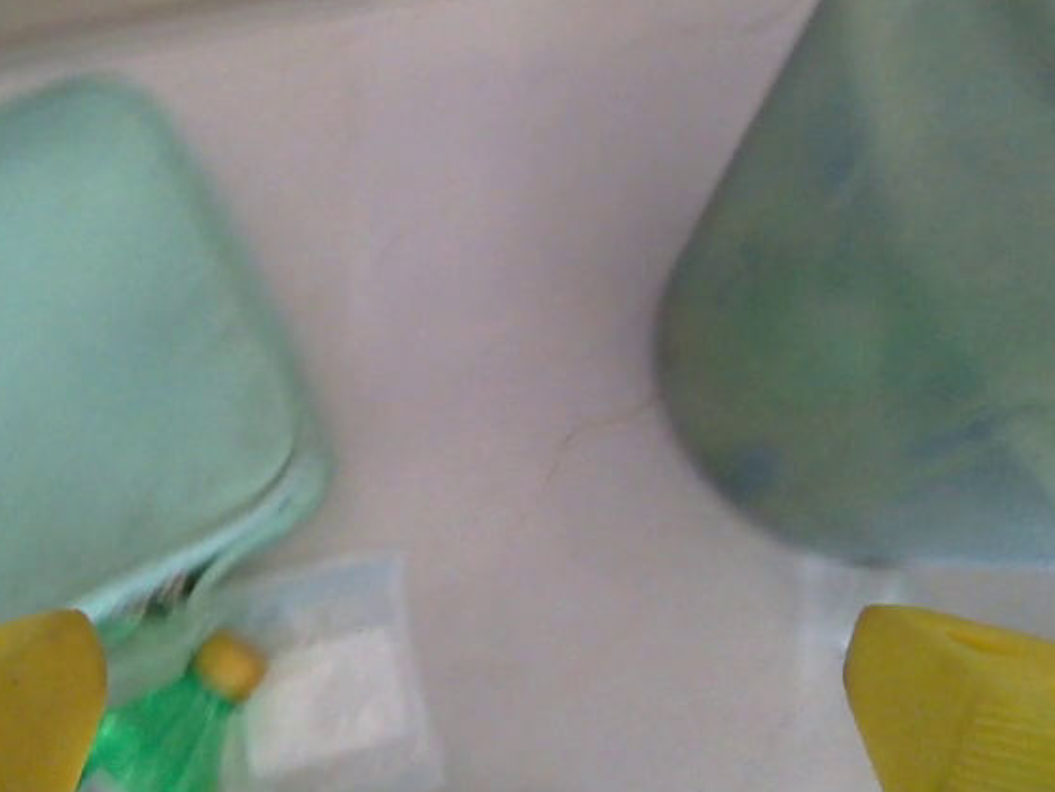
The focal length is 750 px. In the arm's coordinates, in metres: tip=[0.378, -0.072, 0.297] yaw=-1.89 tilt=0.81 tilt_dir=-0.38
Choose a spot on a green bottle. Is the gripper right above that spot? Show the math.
Green bottle: pixel (154, 755)
Where the gripper would land: (442, 648)
Offset right in the image ≈ -0.116 m
Offset up in the image ≈ -0.039 m
Image right, in the arm's axes = (cos(yaw), sin(yaw)) = (cos(-1.89), sin(-1.89)) = (-0.314, -0.949)
Image up, in the arm's axes = (-sin(yaw), cos(yaw)) = (0.949, -0.314)
Move = offset right × image right + offset up × image up = -0.116 × (-0.314, -0.949) + (-0.039) × (0.949, -0.314) = (-0.001, 0.122) m
Target = tip + move = (0.378, -0.072) + (-0.001, 0.122) = (0.377, 0.050) m
Distance to move = √((-0.001)² + 0.122²) = 0.122 m
Lined up (within 0.02 m)? 0.122 ≥ 0.02, so no
